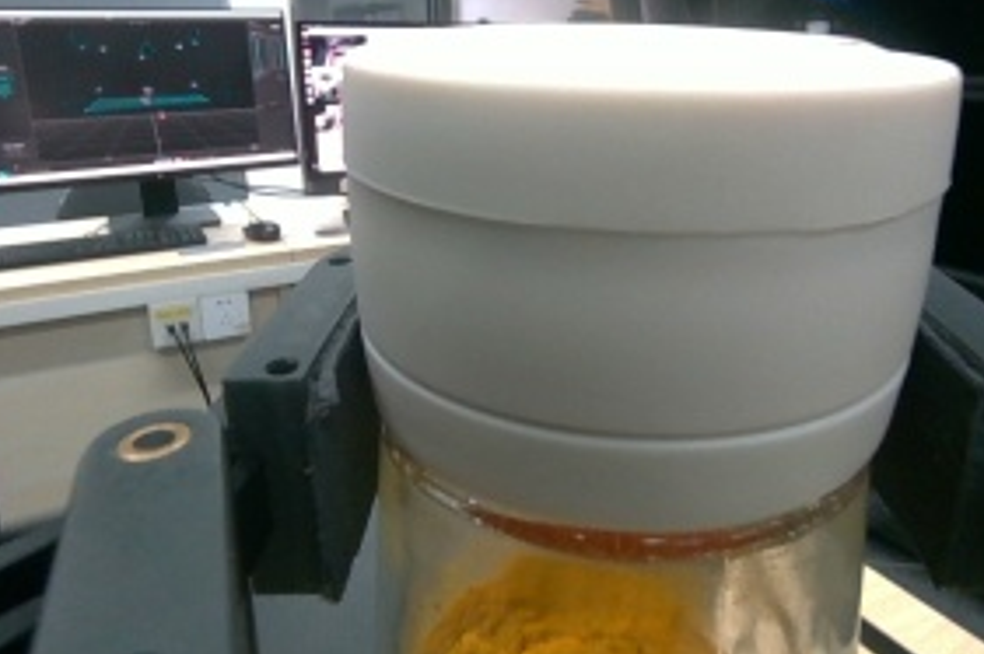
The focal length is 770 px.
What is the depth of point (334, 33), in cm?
175.7
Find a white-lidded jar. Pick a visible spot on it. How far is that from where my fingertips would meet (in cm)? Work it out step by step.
Where the fingertips would meet: at (603, 293), depth ≈ 11.4 cm
White-lidded jar: at (646, 194), depth ≈ 5.6 cm
Ahead = object depth − fingertip depth = 5.6 − 11.4 = -5.8 cm
Right of the fingertips ≈ -0.2 cm
Down from the fingertips ≈ -1.1 cm
Total distance = √(ahead² + right² + down²) = √((-5.8)² + (-0.2)² + (-1.1)²) = 5.9 cm
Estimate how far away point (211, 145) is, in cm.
171.4
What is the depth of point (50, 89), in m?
1.53
